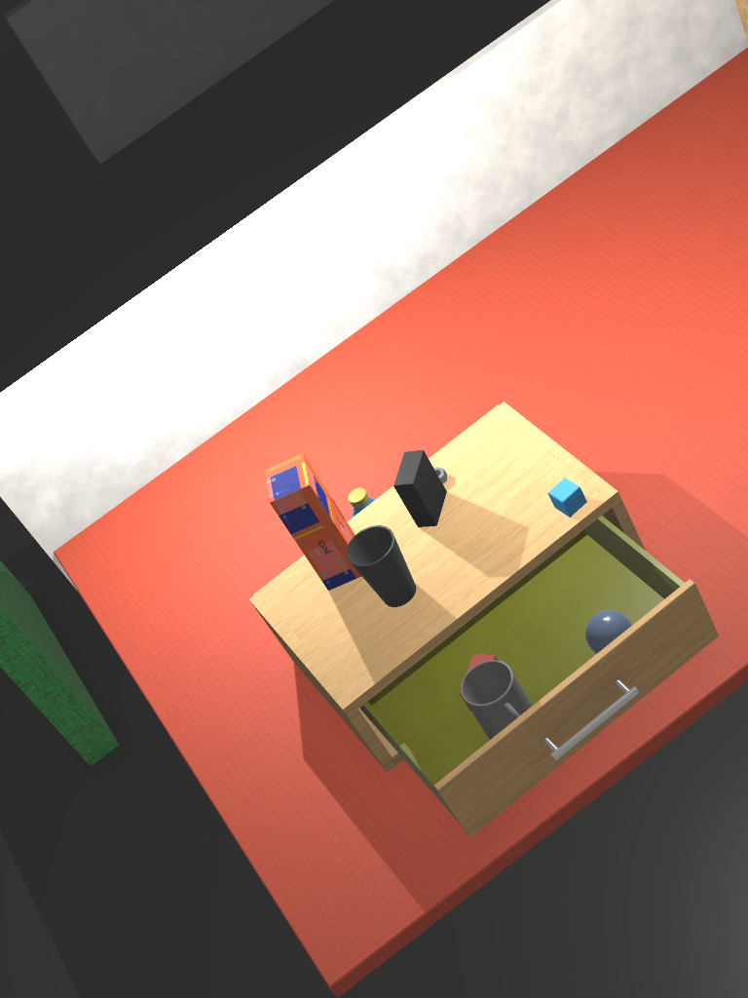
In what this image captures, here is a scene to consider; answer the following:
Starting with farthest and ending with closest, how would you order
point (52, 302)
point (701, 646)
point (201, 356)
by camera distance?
point (52, 302), point (201, 356), point (701, 646)

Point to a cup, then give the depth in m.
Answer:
(382, 564), 2.475 m

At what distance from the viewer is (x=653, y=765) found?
10.284 feet

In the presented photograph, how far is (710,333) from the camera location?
289.9 cm

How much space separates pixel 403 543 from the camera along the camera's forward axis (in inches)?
103.56

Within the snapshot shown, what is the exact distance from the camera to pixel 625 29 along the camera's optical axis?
323.4cm

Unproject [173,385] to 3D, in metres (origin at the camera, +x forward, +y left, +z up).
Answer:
(3.160, 0.353, 0.200)

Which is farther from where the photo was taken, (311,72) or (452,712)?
(311,72)

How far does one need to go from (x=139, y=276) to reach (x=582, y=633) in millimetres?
2619

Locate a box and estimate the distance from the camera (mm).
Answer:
(312, 518), 2529 mm

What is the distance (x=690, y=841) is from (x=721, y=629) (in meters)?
0.646

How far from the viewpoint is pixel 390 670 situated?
8.117 feet

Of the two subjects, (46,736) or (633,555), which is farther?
(46,736)

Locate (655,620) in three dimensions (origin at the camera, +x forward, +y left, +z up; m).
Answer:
(2.381, -0.375, -0.161)

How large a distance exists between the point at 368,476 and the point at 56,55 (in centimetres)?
262.6

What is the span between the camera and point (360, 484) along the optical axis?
2999mm

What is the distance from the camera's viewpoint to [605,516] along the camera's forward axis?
260.1cm

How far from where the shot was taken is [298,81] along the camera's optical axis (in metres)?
5.228

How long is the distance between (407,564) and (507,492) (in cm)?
18.1
